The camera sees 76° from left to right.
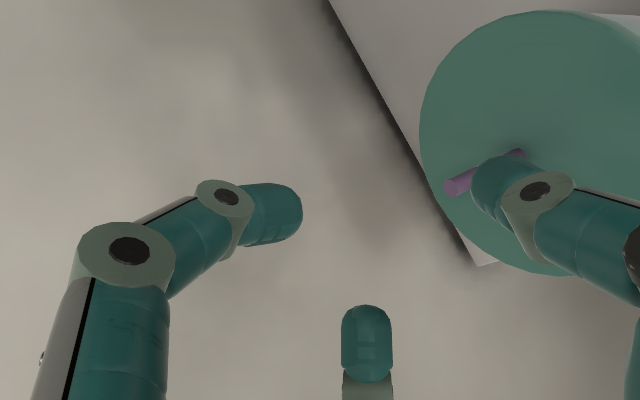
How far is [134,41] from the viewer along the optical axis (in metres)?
0.400

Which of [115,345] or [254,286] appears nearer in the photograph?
[115,345]

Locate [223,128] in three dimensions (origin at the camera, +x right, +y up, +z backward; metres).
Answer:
(-0.096, 0.071, -0.405)

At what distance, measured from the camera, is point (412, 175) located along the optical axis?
47.9cm

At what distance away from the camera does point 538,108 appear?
0.182 meters

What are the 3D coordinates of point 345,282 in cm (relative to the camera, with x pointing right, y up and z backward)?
(2.5, -8.1, -39.9)

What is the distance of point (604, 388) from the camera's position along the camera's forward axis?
0.480 m

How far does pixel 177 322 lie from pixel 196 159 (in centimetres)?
14.7

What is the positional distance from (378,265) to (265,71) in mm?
243

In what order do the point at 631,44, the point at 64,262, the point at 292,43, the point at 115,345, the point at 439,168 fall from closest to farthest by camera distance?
the point at 115,345 → the point at 631,44 → the point at 439,168 → the point at 64,262 → the point at 292,43

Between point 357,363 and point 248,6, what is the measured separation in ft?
1.461

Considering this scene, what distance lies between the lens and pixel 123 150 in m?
0.360

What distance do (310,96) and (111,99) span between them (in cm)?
20.2

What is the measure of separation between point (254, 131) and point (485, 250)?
0.264 metres

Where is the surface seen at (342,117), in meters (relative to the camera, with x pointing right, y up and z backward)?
(0.026, 0.095, -0.468)

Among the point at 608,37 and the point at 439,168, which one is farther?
the point at 439,168

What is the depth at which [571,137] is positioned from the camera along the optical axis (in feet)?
0.571

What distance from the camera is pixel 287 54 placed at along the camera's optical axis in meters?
0.468

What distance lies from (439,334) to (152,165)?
326 mm

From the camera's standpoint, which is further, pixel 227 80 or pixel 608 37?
pixel 227 80

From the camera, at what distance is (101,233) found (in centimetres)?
7.8

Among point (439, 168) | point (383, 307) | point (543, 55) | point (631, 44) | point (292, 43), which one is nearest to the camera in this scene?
point (631, 44)

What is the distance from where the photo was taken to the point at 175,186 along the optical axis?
14.44 inches
